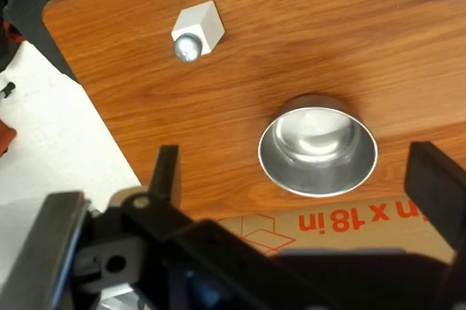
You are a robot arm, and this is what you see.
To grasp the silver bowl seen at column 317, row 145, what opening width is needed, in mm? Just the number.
115
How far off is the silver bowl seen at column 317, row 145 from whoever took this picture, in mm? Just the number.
482
